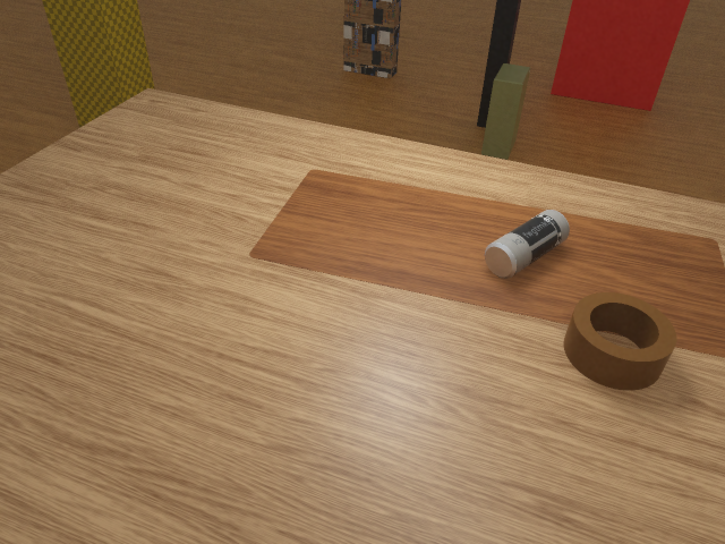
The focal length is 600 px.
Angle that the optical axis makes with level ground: 39°
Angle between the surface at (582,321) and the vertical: 90°
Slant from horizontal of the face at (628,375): 90°
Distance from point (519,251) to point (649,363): 22 cm
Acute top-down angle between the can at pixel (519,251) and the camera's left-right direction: 42°
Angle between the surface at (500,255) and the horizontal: 89°
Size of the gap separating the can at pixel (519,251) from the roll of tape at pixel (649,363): 10 cm
